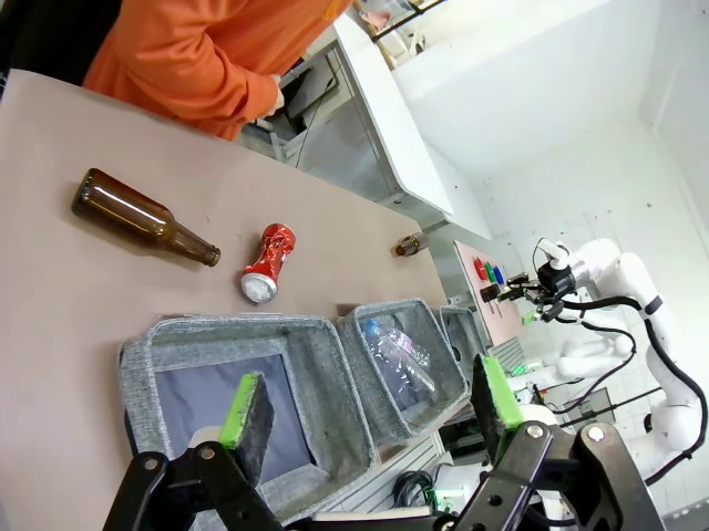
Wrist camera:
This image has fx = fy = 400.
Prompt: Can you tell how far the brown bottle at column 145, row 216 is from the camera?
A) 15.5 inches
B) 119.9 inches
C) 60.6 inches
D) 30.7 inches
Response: A

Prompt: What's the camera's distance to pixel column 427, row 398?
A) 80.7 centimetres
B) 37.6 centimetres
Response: A

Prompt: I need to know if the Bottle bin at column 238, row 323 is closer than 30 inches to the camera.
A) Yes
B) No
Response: A

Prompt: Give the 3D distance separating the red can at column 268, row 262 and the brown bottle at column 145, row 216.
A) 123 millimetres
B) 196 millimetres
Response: B

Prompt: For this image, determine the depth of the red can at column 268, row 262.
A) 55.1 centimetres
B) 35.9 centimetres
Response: A

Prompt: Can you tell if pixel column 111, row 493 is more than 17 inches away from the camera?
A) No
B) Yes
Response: A

